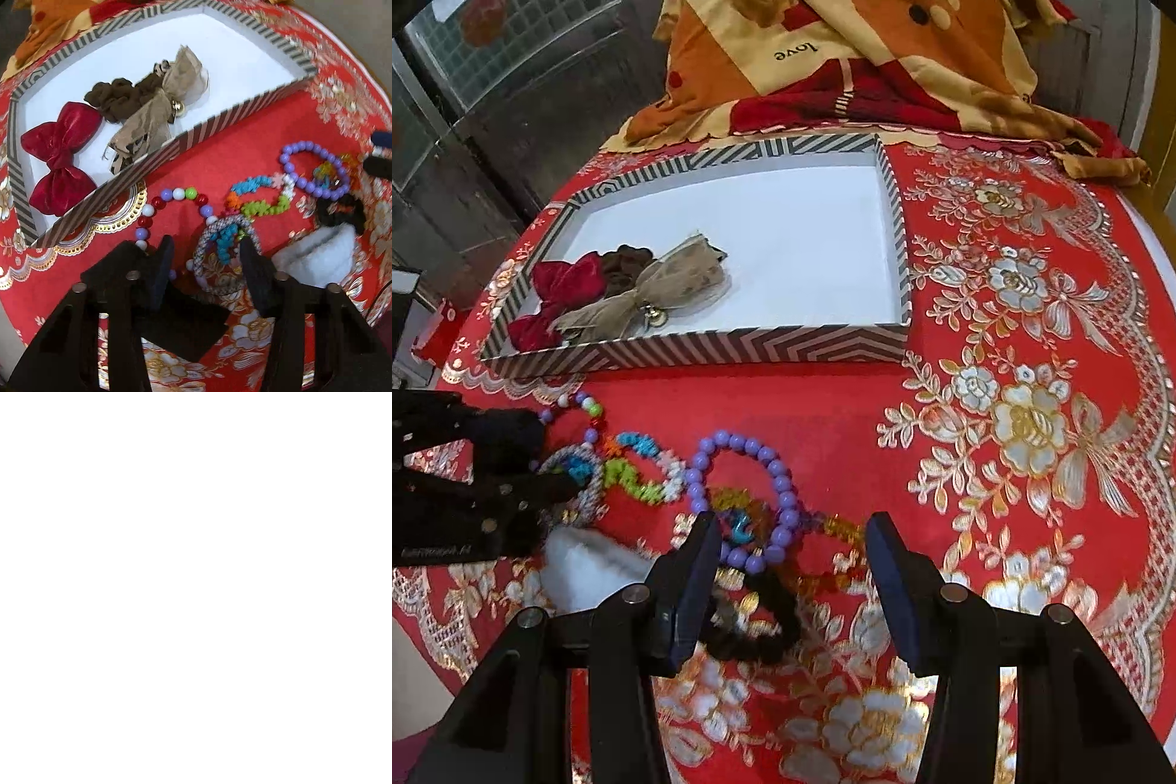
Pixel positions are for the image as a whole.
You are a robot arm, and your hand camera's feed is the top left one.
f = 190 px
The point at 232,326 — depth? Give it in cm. Somewhere near 12.6 cm.
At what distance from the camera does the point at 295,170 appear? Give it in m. 0.151 m from the camera.
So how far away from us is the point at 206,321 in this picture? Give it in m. The depth is 0.108 m.
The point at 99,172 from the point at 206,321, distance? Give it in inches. About 5.7 in apart.
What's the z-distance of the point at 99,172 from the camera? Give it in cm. The point at 99,172 sits about 14.3 cm away.
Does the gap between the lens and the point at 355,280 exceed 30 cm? no
